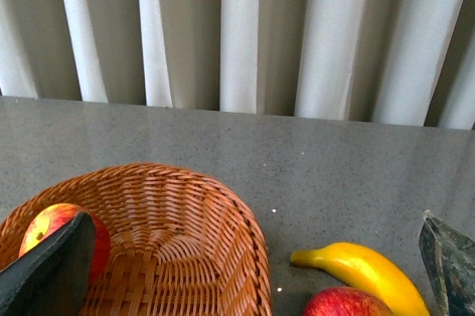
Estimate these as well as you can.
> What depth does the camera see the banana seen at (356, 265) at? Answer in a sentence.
Its depth is about 0.369 metres.
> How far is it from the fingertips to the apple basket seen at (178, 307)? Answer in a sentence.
It's 0.278 metres.
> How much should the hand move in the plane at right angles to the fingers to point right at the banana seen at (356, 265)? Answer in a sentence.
0.121 metres right and 0.213 metres down should do it.
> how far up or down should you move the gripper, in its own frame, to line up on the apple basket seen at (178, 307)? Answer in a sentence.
In gripper coordinates, the vertical correction needed to align with the apple basket seen at (178, 307) is 0.228 metres down.
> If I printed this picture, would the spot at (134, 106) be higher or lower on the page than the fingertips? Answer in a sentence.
The spot at (134, 106) is higher in the picture.
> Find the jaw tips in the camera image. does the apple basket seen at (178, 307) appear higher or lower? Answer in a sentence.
The apple basket seen at (178, 307) is lower in the camera image.
